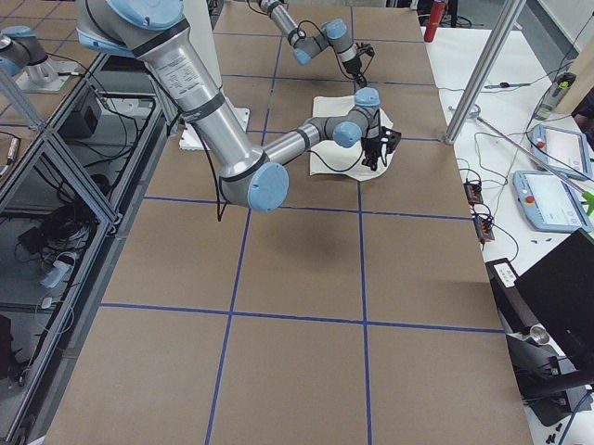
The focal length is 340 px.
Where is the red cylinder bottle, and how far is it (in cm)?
(436, 15), 198.8 cm
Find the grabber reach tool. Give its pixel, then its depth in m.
(475, 111), 1.713 m
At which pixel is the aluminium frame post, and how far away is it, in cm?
(509, 16), 101.1 cm
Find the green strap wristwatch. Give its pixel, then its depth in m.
(501, 84), 1.866 m
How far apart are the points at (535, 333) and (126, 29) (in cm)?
132.3
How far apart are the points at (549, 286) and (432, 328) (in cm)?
31.9
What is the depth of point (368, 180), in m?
1.323
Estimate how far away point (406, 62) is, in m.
1.789
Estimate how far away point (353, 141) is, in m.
1.008
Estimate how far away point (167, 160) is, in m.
1.379
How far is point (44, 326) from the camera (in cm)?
172.1
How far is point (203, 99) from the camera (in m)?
0.658
